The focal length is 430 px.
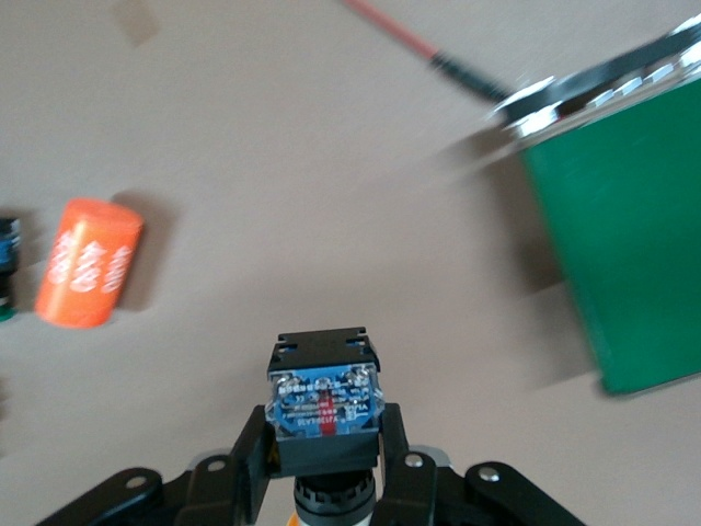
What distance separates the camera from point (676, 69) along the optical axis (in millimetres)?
221

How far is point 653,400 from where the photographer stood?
12.17 inches

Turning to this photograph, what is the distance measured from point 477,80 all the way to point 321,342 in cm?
20.9

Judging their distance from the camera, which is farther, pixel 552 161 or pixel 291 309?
pixel 291 309

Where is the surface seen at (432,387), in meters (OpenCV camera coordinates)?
(0.059, 0.090, 0.320)

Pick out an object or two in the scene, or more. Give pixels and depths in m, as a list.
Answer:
- button [324, 395]: 0.130 m

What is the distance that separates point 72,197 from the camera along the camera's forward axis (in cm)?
31.3

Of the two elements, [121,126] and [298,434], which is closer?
[298,434]

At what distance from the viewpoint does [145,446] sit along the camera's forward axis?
1.152 ft

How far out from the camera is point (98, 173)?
0.307 metres

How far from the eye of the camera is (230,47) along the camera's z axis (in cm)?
28.1

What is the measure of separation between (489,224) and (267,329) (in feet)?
0.584

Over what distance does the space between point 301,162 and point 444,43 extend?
120 mm

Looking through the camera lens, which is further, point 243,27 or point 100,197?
point 100,197

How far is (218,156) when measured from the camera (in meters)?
0.297

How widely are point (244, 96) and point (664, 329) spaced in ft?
0.954

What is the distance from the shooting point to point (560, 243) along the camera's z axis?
22.8 centimetres

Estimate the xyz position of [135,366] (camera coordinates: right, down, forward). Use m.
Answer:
(-0.175, 0.079, 0.337)
